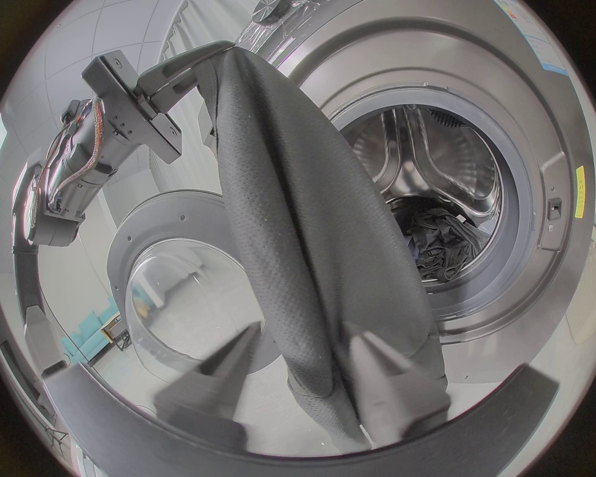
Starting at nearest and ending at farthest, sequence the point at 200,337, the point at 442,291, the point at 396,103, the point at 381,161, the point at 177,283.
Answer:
the point at 396,103, the point at 442,291, the point at 177,283, the point at 200,337, the point at 381,161

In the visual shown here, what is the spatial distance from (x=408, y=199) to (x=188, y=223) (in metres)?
0.50

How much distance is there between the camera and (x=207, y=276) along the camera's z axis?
0.847ft

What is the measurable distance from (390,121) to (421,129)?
0.08m

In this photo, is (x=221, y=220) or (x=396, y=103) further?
(x=221, y=220)

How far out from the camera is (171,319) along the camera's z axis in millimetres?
259

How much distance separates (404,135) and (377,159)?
9.2cm

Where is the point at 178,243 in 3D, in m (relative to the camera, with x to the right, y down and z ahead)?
(-0.207, 0.008, 0.239)

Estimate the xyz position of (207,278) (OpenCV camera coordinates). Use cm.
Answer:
(-16.1, 7.0, 25.9)

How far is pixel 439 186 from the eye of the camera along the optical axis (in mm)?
306

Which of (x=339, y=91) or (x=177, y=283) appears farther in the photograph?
(x=177, y=283)

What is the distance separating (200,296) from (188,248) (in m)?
0.09

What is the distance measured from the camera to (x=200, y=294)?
10.30 inches

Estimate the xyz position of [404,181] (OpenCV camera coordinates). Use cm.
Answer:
(27.3, -14.7, 35.7)

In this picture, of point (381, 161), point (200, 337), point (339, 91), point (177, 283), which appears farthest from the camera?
point (381, 161)

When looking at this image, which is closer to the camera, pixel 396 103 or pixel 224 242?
pixel 396 103

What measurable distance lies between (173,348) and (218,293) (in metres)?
0.21

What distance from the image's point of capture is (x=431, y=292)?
23.0 centimetres

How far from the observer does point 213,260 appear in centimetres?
25.6

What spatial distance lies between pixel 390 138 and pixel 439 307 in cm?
38.2

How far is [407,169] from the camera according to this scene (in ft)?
1.11

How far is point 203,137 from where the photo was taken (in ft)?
0.87

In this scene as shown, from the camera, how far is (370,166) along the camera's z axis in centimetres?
38.5
